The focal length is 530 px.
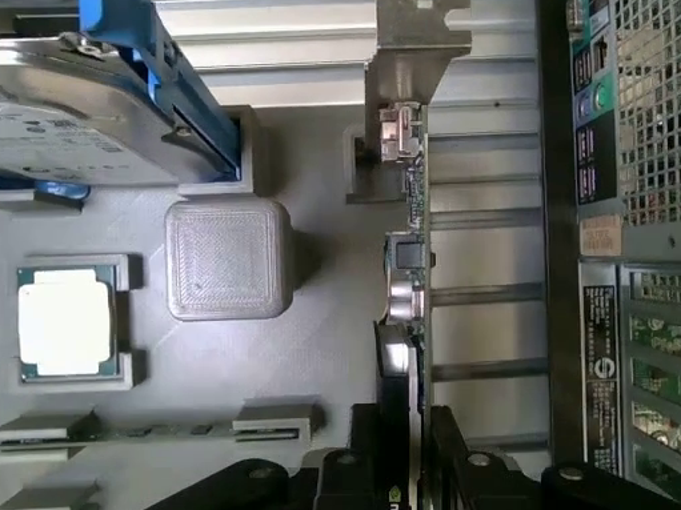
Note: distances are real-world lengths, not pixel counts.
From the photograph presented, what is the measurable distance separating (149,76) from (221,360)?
16.2 centimetres

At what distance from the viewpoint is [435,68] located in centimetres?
14.3

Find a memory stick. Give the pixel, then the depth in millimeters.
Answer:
(149,429), 263 millimeters

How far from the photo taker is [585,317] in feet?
0.82

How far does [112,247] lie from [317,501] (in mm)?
207

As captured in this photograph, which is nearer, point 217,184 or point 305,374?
point 217,184

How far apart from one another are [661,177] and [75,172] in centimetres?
23.0

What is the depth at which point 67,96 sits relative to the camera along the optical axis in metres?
0.14

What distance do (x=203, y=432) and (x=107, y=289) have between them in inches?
3.21

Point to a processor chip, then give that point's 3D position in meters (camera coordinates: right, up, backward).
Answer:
[67,321], at (-0.127, -0.031, -0.250)

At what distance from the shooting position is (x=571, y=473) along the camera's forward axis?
0.344 feet

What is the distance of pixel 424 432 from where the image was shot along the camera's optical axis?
0.15 meters

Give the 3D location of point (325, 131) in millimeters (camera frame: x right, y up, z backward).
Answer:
(-7, 63, -267)

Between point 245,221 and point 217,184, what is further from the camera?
point 217,184

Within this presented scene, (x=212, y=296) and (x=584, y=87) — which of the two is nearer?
(x=212, y=296)

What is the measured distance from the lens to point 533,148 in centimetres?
27.0

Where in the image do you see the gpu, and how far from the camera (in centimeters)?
(403,266), 16.1 centimeters

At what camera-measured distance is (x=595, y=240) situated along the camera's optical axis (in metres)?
0.23

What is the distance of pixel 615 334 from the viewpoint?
0.816 feet

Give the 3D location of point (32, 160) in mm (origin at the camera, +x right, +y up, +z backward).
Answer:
(-117, 36, -204)
